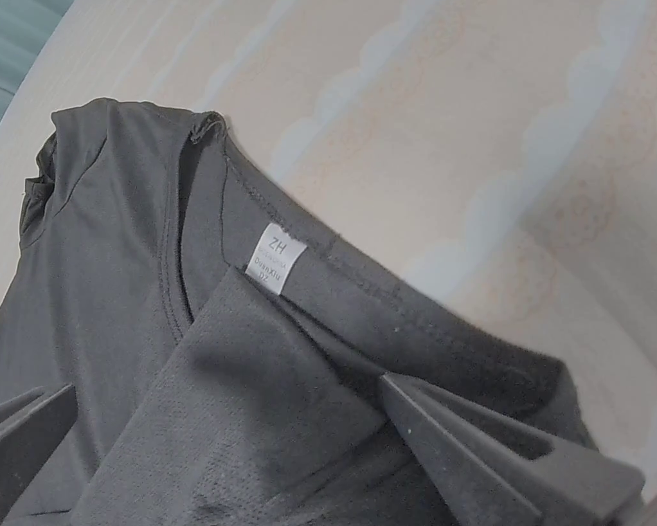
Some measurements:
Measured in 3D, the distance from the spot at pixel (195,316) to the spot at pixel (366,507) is 96 millimetres.
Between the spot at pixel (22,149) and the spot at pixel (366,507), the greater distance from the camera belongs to the spot at pixel (22,149).
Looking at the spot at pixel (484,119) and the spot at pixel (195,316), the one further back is the spot at pixel (195,316).
